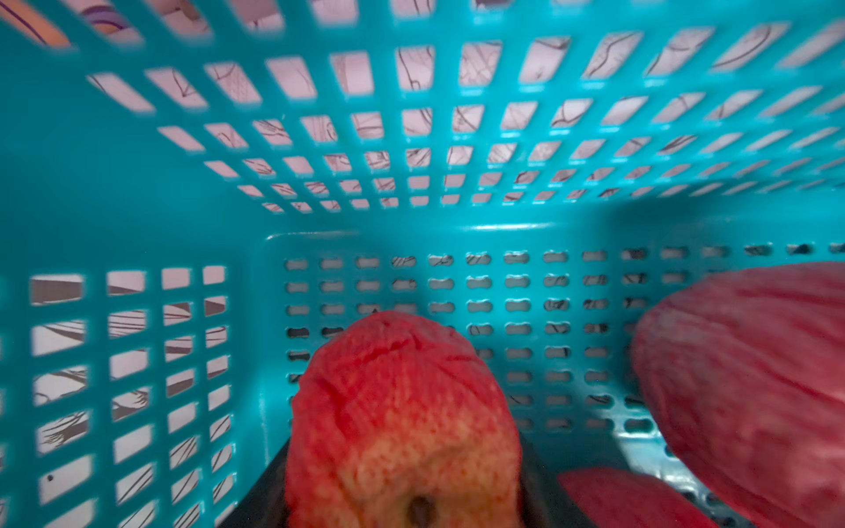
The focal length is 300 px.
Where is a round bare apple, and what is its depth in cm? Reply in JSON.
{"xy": [402, 411], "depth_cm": 5.7}
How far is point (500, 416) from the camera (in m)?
0.061
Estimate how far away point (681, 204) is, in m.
0.107
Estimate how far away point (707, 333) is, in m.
0.078
